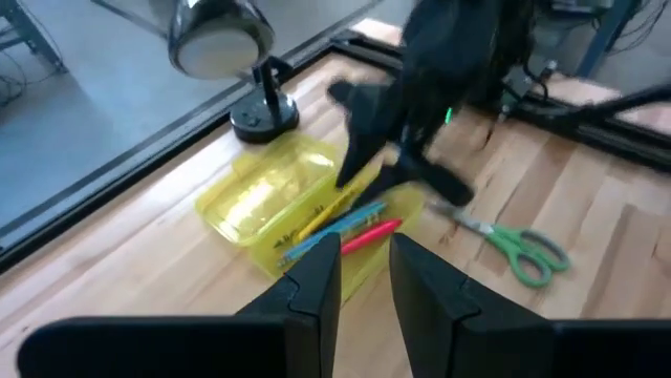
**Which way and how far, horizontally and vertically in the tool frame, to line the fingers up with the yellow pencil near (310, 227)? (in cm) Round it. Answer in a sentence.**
The alignment correction needed for the yellow pencil near (310, 227) in the tool frame is 5 centimeters left and 16 centimeters down.

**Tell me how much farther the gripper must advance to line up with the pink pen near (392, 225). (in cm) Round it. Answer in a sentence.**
For the fingertips to be even with the pink pen near (392, 225), the arm must advance 33 centimeters.

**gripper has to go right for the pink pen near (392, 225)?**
yes

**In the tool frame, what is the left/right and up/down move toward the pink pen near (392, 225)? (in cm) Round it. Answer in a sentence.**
The sideways and vertical offset from the gripper's axis to the pink pen near (392, 225) is 6 centimeters right and 15 centimeters down.

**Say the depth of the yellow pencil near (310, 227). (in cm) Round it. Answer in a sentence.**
From where the picture was taken, the yellow pencil near (310, 227) is about 48 centimeters away.

